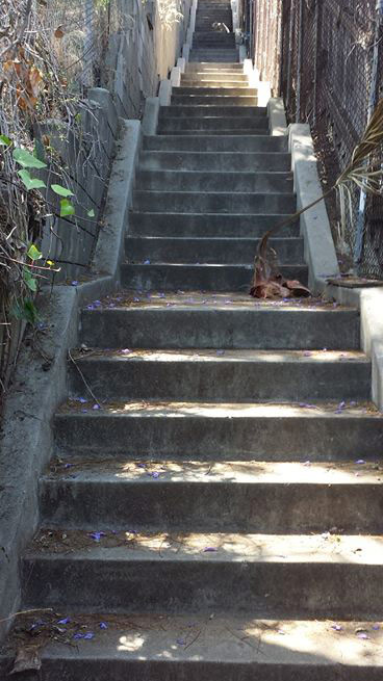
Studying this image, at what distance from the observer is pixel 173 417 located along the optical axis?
3.68 metres

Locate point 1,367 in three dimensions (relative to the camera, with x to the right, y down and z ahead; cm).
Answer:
(-76, 11, 348)

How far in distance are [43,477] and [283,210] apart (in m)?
3.32

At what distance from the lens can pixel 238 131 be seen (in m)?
8.08

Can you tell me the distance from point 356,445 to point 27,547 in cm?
142

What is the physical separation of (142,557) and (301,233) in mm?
3107

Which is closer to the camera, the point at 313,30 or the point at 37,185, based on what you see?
the point at 37,185

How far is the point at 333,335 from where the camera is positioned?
4325 mm

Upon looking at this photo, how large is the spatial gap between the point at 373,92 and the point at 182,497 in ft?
9.87

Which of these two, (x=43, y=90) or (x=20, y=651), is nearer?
(x=20, y=651)

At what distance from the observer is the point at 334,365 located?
398 centimetres

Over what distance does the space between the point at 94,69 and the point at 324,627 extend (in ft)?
14.7

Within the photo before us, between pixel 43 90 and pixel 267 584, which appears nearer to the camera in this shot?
pixel 267 584

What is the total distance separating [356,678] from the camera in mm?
2733

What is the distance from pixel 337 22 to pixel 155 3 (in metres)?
3.62

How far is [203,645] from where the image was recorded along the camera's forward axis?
286cm

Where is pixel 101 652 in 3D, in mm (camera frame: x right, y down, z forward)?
(-295, 1021, 2812)

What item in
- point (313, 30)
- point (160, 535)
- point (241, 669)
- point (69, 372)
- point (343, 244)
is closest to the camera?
point (241, 669)

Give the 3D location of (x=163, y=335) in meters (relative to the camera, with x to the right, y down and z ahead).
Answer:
(-0.14, -0.02, 4.34)

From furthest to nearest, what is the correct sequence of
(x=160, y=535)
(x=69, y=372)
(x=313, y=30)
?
(x=313, y=30) > (x=69, y=372) > (x=160, y=535)

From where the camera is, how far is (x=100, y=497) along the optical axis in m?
3.36

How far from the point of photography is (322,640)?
9.50 ft

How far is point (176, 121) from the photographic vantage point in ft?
26.7
